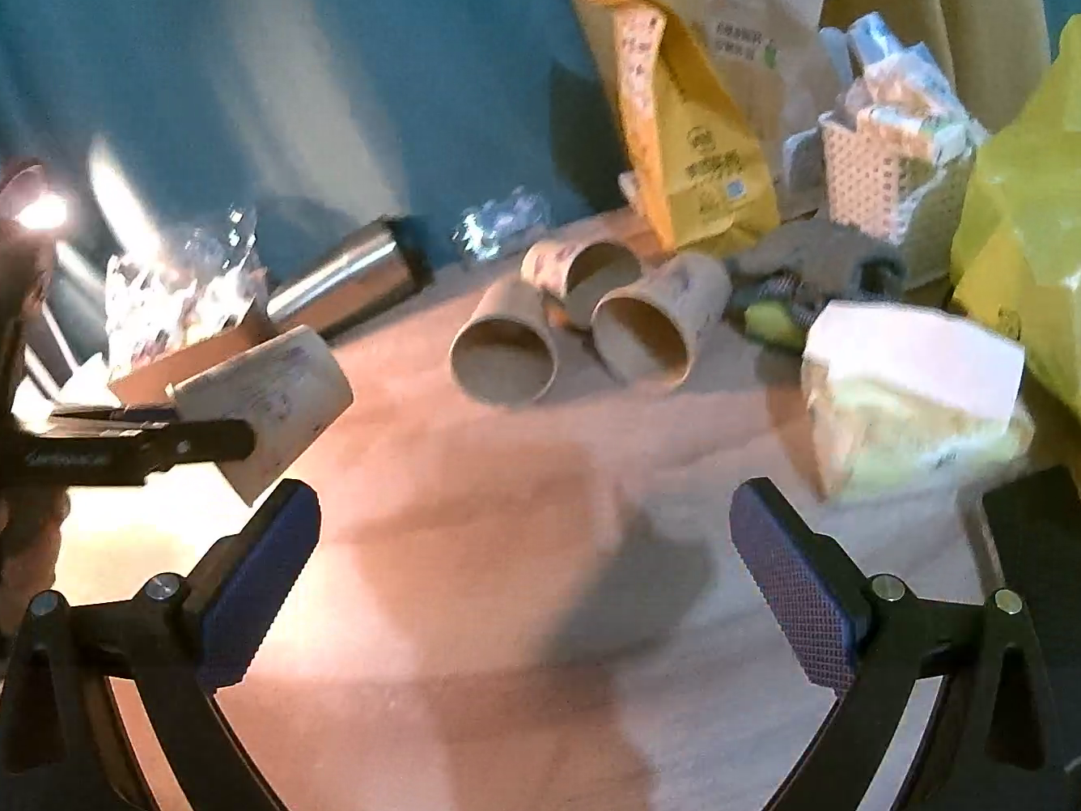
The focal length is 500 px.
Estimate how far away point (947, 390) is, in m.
0.162
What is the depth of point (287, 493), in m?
0.097
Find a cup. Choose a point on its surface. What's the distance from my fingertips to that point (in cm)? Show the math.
Where the fingertips would meet: at (530, 475), depth: about 12.9 cm
Cup: at (650, 326), depth: about 33.9 cm
Ahead = object depth - fingertip depth = 33.9 - 12.9 = 21.0 cm
Right of the fingertips: about 8.5 cm
Down from the fingertips: about -4.4 cm
Straight-line distance = sqrt(ahead^2 + right^2 + down^2) = sqrt(21.0^2 + 8.5^2 + (-4.4)^2) = 23.1 cm
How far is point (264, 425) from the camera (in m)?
0.208
